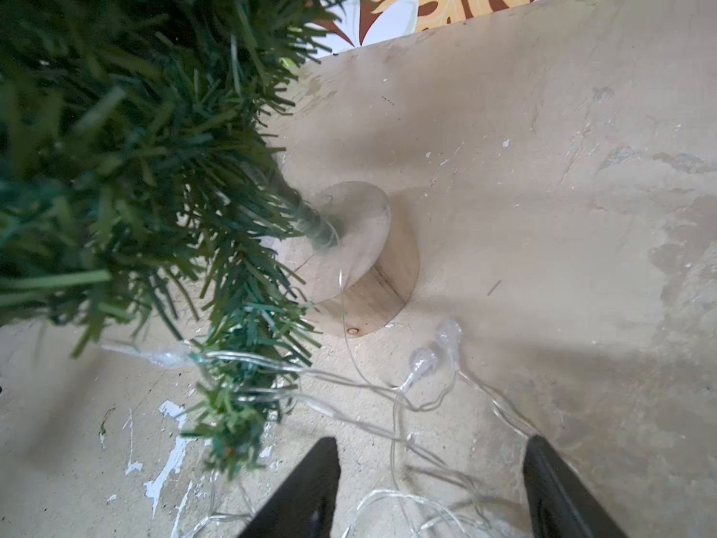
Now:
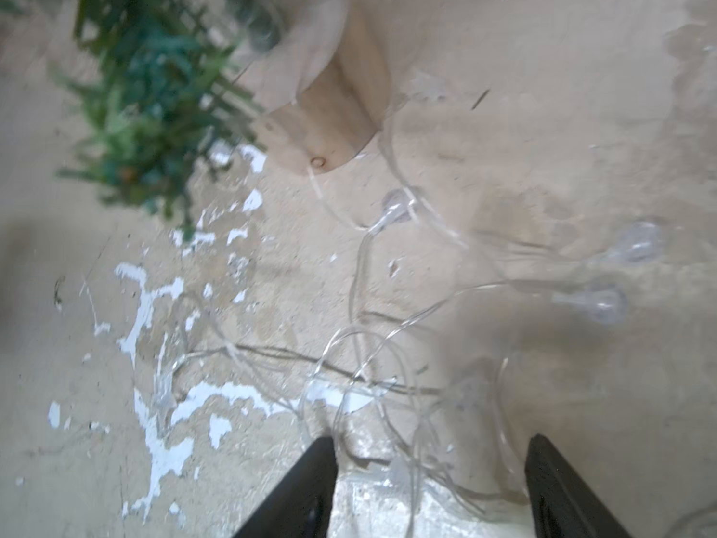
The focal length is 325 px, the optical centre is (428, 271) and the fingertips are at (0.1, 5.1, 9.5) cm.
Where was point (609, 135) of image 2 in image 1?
[609, 333]
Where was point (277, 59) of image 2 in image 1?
[331, 258]
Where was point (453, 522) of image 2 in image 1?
out of view
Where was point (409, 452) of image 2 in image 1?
out of view
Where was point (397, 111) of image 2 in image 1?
[423, 287]
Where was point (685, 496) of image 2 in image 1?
out of view
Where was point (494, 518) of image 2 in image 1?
out of view
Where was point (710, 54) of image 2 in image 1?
[691, 271]
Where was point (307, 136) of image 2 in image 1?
[347, 315]
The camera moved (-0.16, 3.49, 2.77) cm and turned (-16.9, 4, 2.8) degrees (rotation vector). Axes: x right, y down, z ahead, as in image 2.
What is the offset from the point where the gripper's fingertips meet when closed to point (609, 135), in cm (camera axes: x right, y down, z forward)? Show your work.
Same point in image 1: (609, 333)
Lens distortion: small, but non-square pixels can throw off triangulation
Depth by eye ≈ 15.6 cm
Right of the camera ≈ 8.7 cm
Down from the camera ≈ -6.1 cm
Offset = (right, down, depth) - fingertips = (8.7, -6.1, 15.6) - (0.1, 5.1, 9.5) = (8.6, -11.2, 6.1) cm
Would the fingertips close on that exact spot? no
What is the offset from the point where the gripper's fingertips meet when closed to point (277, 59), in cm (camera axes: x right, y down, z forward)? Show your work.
Same point in image 1: (331, 258)
Lens distortion: small, but non-square pixels can throw off triangulation
Depth by eye ≈ 15.8 cm
Right of the camera ≈ -7.4 cm
Down from the camera ≈ -9.6 cm
Offset = (right, down, depth) - fingertips = (-7.4, -9.6, 15.8) - (0.1, 5.1, 9.5) = (-7.5, -14.7, 6.3) cm
Would the fingertips close on that exact spot? no
